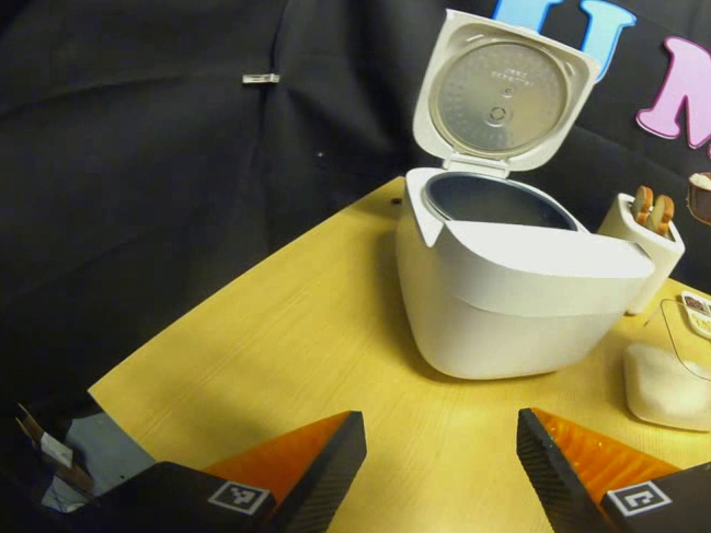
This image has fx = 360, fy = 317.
(1) Distance of the worktop at <305, 339> from the lens?
A) 26.0 cm B) 17.1 cm C) 39.5 cm
Solution: C
(2) Range to the point at <218, 329>?
A) 7.6 cm B) 13.1 cm C) 22.6 cm D) 39.1 cm
Solution: D
(3) Compute the norm of the vector from the rice tray at <674, 389> to the open rice cooker at <517, 286>.
A) 31.1 cm B) 7.0 cm C) 14.8 cm
Solution: A
